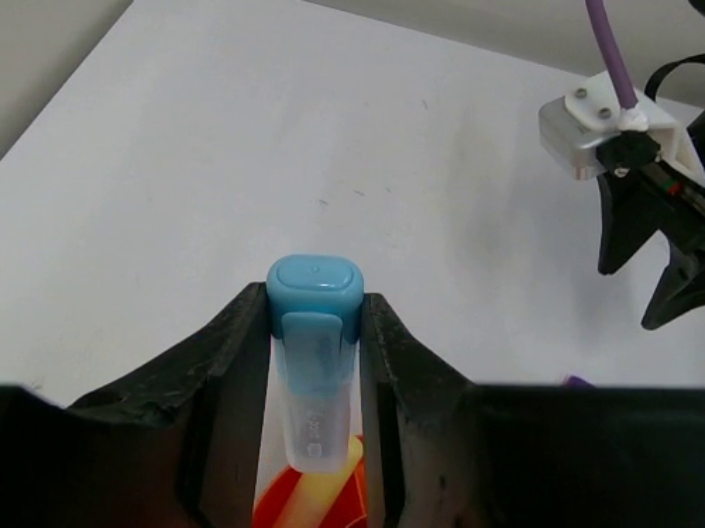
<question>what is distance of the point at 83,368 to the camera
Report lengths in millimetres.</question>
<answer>413 mm.</answer>
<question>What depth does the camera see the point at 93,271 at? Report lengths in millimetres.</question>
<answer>454 mm.</answer>
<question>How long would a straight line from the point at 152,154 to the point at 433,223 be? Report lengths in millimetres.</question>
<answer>276 mm.</answer>
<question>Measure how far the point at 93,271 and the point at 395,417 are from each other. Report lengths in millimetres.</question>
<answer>445 mm.</answer>
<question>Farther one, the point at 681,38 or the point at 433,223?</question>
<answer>The point at 681,38.</answer>
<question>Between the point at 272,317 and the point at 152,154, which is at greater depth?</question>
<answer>The point at 152,154.</answer>
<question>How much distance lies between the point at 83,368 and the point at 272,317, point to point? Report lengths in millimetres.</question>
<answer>338 mm.</answer>
